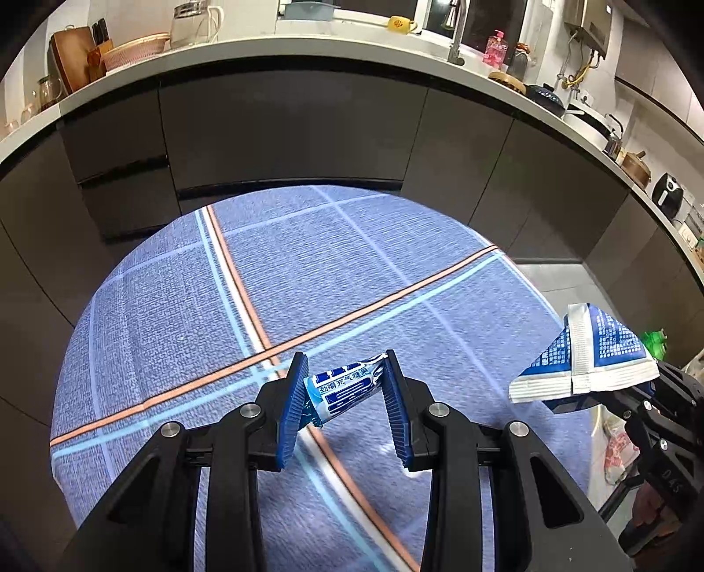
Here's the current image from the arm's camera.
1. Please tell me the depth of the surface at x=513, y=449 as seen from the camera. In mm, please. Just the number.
56
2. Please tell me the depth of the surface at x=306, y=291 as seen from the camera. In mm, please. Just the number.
243
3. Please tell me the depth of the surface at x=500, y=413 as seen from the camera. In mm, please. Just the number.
187
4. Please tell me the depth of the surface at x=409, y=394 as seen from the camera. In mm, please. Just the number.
88
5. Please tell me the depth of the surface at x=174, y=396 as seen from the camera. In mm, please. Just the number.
164
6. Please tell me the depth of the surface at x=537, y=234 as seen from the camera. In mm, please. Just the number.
1084
